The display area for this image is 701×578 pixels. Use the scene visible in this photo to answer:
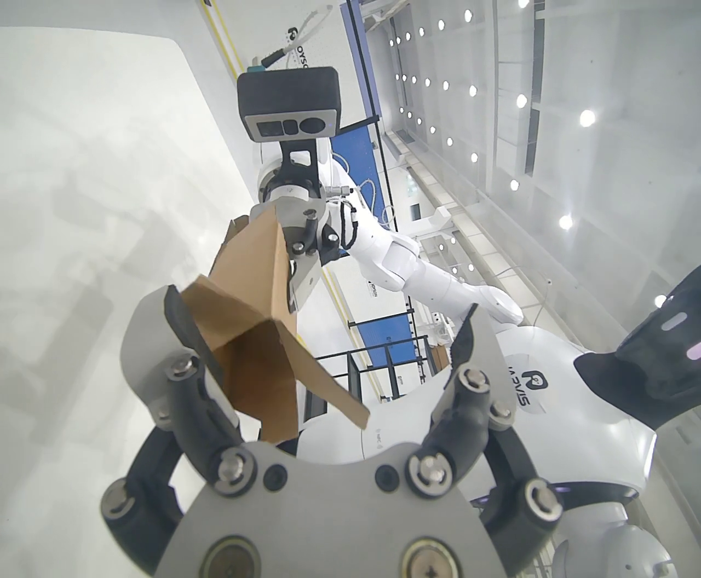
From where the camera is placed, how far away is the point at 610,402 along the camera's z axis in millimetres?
354

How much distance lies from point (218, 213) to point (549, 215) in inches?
199.92

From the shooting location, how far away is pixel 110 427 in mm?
230

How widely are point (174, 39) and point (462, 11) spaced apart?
5.376m

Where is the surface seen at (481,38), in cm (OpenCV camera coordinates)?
(244.6, -424.8, 401.3)

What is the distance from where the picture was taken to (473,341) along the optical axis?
97mm

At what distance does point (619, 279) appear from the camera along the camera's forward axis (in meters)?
3.114

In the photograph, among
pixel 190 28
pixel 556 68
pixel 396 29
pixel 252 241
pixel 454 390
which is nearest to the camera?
pixel 454 390

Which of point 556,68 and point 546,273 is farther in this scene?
point 546,273

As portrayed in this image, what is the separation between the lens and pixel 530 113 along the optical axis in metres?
3.775

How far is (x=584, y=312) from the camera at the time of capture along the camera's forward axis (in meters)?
3.719

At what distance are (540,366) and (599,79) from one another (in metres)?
4.365

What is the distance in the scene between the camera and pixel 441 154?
20.436ft

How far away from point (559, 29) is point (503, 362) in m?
5.157

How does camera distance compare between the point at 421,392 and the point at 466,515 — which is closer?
the point at 466,515

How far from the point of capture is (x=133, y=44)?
1.149ft

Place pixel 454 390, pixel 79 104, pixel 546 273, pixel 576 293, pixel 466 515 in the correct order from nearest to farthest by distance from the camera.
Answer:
pixel 466 515 → pixel 454 390 → pixel 79 104 → pixel 576 293 → pixel 546 273

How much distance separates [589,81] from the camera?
276.5 centimetres

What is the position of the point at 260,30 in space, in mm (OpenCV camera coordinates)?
(-648, -2289, 2136)

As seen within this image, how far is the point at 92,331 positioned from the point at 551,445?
0.565 metres

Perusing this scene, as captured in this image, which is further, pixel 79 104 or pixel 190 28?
pixel 190 28

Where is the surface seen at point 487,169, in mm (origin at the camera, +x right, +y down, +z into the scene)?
(2904, -2369, 4869)

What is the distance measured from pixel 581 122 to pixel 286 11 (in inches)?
144.89
